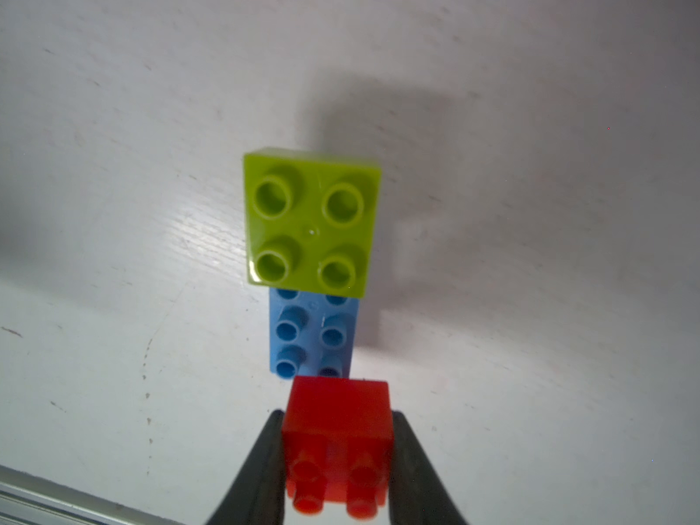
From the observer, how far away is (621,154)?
10.0cm

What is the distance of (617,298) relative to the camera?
0.121 metres

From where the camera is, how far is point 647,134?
0.098 m

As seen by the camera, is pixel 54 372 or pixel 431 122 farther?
pixel 54 372

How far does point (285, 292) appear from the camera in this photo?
9.5 centimetres

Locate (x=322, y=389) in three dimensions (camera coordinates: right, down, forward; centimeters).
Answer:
(-0.9, 3.8, 9.3)

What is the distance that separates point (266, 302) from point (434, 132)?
0.088 m

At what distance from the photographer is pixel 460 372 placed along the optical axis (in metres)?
0.137

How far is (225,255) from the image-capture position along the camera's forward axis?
11.5 centimetres

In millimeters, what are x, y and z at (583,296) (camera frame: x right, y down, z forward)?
(90, 12, 121)

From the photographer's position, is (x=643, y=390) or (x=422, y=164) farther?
(x=643, y=390)

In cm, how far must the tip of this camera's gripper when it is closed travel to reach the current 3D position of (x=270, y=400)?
6.4

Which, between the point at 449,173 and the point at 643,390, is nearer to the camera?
the point at 449,173

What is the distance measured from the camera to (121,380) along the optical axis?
143 millimetres

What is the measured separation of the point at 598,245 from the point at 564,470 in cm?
11.8

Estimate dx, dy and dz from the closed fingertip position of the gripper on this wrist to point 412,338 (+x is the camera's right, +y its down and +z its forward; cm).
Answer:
(3.3, -2.0, 3.5)

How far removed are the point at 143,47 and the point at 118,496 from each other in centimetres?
24.7

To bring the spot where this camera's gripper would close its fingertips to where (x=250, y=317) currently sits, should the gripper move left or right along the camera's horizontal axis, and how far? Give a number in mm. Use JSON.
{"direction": "left", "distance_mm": 38}

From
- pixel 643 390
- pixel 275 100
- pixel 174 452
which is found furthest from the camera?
pixel 174 452

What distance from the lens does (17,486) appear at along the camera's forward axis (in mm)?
185

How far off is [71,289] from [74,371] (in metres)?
0.049

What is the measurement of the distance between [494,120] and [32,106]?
0.153 meters

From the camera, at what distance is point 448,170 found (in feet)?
0.334

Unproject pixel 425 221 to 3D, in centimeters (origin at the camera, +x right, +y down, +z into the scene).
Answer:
(2.7, -1.4, 10.9)

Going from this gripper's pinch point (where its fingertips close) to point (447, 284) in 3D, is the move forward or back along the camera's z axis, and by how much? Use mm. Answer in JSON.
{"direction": "forward", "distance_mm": 24}

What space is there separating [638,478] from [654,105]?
0.171m

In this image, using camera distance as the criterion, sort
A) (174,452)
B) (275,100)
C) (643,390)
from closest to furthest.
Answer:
(275,100), (643,390), (174,452)
